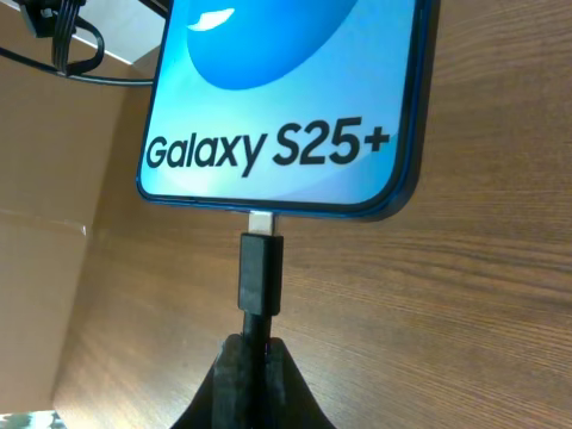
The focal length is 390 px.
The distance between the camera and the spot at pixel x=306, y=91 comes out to 7.9 cm.
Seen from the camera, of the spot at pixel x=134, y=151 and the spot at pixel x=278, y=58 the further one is the spot at pixel x=134, y=151.
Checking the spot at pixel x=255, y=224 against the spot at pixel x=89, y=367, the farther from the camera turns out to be the spot at pixel x=89, y=367.
